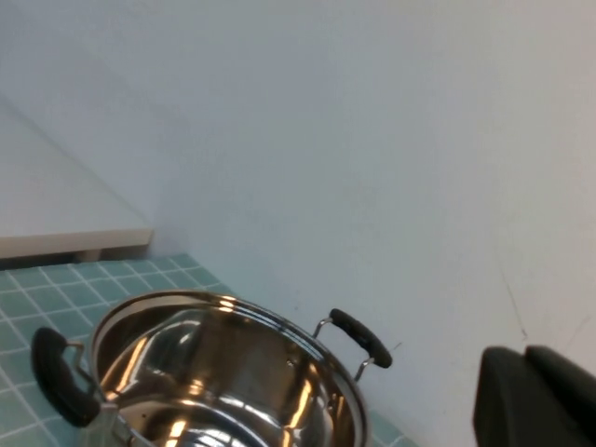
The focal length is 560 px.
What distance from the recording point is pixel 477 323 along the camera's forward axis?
64.2 centimetres

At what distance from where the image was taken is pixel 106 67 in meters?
0.98

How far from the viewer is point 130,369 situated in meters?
0.50

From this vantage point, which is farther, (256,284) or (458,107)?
(256,284)

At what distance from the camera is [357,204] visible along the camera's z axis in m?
0.72

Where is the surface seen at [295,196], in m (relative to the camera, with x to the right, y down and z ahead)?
(-0.001, -0.054, 0.783)

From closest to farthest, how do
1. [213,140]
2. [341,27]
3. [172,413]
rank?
[172,413]
[341,27]
[213,140]

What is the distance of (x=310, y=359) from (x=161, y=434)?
15.2 centimetres

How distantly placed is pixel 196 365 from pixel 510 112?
1.345ft

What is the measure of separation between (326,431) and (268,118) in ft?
1.48

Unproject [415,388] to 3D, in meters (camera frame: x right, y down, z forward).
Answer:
(0.148, 0.189, 0.701)

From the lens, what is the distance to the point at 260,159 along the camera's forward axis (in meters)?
0.81

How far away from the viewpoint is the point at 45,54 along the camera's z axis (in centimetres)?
106.8

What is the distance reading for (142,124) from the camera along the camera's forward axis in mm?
949

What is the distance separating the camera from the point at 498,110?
1.957 ft

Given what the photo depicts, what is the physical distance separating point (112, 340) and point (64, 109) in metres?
0.74

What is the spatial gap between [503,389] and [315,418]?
0.46m

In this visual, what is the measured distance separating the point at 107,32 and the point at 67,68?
0.13 metres

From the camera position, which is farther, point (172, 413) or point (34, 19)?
point (34, 19)

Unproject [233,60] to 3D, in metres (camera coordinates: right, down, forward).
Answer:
(-0.091, -0.253, 0.821)

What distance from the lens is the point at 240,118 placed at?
825mm

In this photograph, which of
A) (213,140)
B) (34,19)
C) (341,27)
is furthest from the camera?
(34,19)
